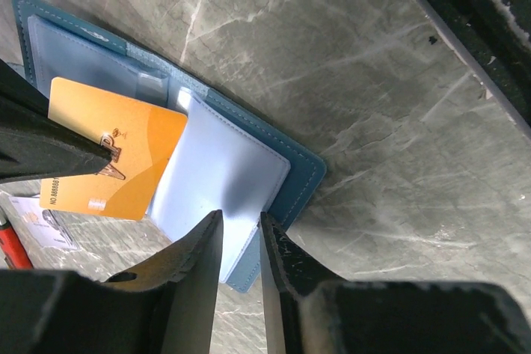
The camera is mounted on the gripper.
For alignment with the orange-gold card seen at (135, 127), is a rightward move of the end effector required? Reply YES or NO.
NO.
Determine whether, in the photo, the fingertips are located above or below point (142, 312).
Above.
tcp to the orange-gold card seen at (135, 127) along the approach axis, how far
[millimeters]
Approx. 29 mm.
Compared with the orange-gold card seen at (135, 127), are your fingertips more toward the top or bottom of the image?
Bottom.
